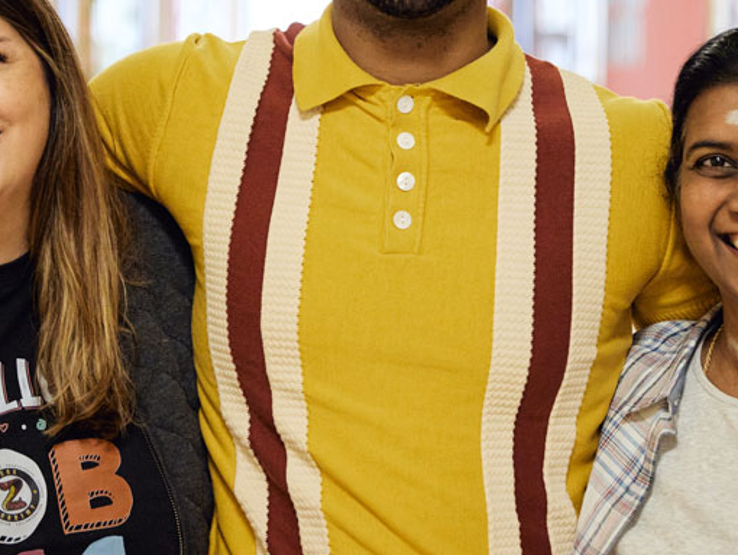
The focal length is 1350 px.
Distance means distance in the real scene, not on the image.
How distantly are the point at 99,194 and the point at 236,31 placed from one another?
70.2ft

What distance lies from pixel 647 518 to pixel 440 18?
717 millimetres

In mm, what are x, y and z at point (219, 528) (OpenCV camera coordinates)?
(-206, 344, 1887)

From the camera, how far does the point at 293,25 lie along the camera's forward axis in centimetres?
206

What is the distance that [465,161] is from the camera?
1806mm

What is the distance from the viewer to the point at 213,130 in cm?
186

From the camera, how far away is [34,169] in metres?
1.83

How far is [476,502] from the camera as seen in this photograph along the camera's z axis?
5.69 feet

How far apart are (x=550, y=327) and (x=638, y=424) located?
6.5 inches

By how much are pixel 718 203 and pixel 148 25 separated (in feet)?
44.5

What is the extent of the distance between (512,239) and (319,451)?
372mm

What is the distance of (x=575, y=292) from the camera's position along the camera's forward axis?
5.82 ft

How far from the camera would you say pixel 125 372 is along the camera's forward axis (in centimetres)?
183

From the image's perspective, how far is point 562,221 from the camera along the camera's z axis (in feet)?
5.86

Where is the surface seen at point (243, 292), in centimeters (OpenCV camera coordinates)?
(-17, 2, 179)

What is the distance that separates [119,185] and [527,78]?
2.07 feet

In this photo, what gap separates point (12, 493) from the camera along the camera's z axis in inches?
68.0

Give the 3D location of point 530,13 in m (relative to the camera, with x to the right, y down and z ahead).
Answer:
(1.52, -2.49, 12.59)
